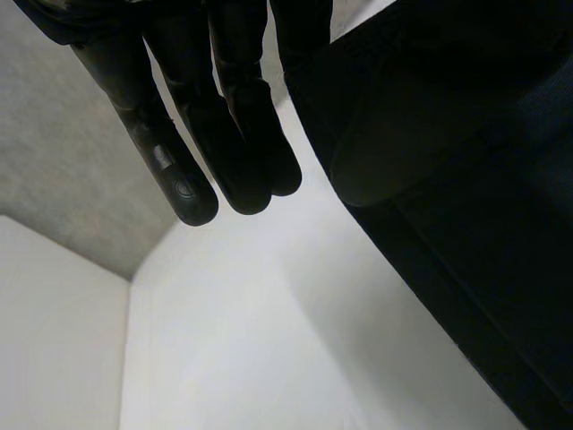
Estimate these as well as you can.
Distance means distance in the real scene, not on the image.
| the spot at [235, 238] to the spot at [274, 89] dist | 35 cm. |
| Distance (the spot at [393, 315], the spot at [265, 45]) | 57 cm. |
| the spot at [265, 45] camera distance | 65 cm. |
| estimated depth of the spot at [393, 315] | 24 cm. |
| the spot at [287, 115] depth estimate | 63 cm. |
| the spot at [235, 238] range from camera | 48 cm. |
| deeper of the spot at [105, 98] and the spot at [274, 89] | The spot at [274, 89]. |
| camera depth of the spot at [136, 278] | 69 cm. |
